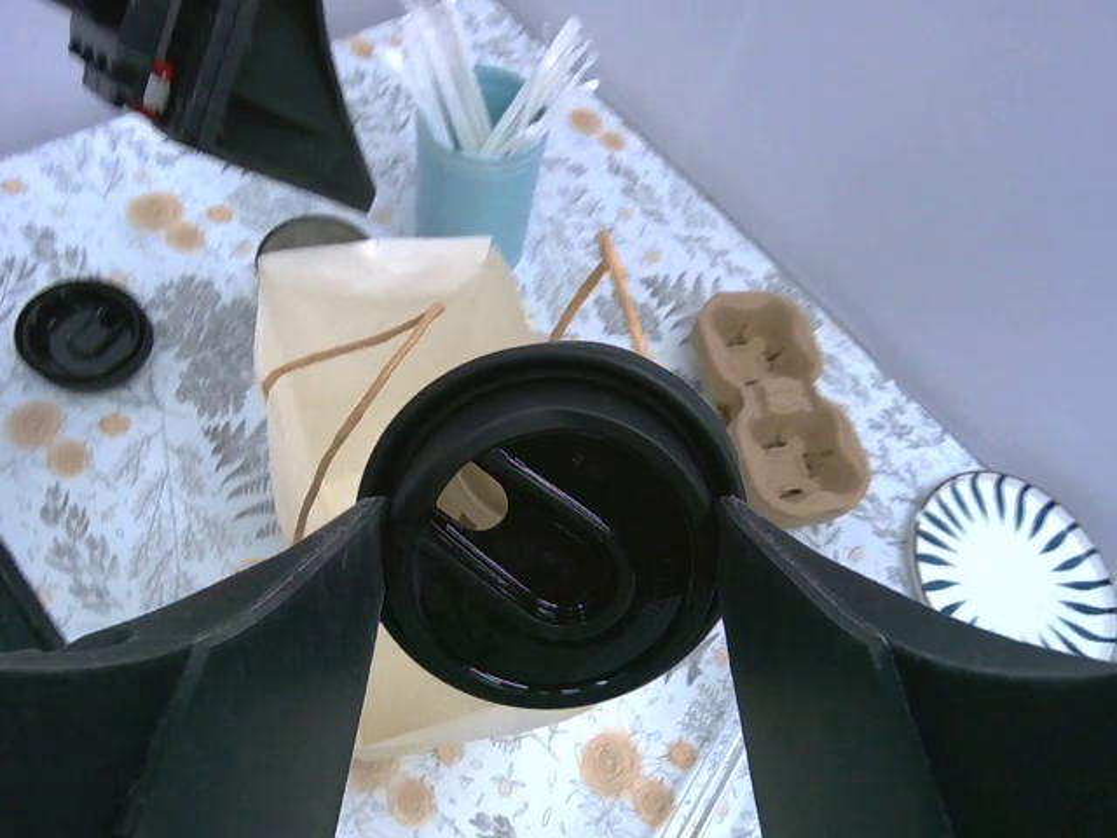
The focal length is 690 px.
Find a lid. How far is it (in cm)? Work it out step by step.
Position in the image: (82, 332)
Endpoints: (41, 292), (128, 378)
Span in pixels = √((128 - 41)² + (378 - 292)²) = 122 px
Actual span ≈ 9.4 cm
Distance from the camera = focal length · actual span / span in pixels = 690 · 9.4 / 122 = 53.2 cm
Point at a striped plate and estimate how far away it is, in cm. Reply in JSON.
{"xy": [1002, 559], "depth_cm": 62.6}
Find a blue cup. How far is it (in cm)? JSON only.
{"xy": [466, 192], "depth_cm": 54.2}
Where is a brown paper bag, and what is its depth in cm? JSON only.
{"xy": [362, 322], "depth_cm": 31.3}
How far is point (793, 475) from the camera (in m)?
0.593
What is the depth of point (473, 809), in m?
0.469
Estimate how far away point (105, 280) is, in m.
0.581
